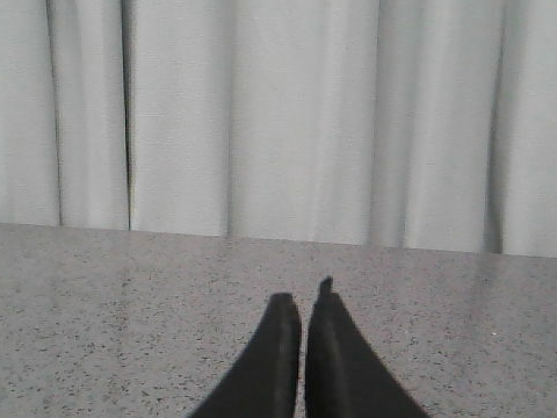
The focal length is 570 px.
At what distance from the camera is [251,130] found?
2.082 feet

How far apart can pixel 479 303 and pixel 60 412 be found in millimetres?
346

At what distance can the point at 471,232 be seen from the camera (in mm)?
644

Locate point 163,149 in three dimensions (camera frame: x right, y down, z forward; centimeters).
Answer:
(-12.3, -6.4, 61.4)

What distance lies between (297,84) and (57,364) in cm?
36.4

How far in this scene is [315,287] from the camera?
51.8 centimetres

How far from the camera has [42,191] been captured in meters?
0.63

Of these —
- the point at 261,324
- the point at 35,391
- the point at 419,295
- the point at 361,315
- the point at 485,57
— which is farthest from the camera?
the point at 485,57

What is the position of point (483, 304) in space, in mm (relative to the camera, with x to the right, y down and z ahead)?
(181, 84, 505)

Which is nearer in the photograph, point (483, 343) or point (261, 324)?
point (261, 324)

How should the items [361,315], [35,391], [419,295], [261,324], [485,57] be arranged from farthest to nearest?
1. [485,57]
2. [419,295]
3. [361,315]
4. [35,391]
5. [261,324]

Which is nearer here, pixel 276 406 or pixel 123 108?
pixel 276 406

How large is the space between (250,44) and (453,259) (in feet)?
1.05

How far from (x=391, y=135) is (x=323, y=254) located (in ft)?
0.51

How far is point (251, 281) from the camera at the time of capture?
0.52 metres

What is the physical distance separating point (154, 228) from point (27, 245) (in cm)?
12.5

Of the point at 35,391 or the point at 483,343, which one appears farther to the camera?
the point at 483,343

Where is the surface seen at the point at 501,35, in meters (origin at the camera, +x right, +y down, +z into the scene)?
(0.243, -0.188, 0.603)

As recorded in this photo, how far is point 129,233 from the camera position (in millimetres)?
629

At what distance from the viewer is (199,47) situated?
58.6cm

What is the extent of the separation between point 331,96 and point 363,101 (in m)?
0.04

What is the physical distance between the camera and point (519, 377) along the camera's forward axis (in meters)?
0.39

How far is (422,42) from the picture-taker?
593mm
